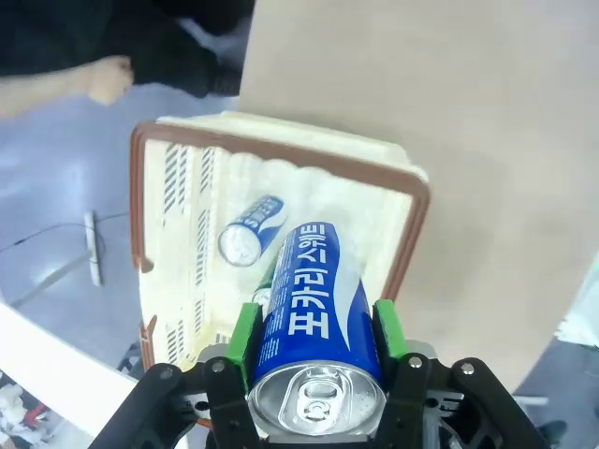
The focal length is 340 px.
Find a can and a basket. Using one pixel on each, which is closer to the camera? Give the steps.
Can: pixel (246, 238), depth: about 35.9 cm
Basket: pixel (200, 168), depth: about 39.8 cm
Depths: 35.9 < 39.8
Closer to the camera: can
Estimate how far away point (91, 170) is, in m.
1.57
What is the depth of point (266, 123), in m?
0.43
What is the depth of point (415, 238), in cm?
24.6
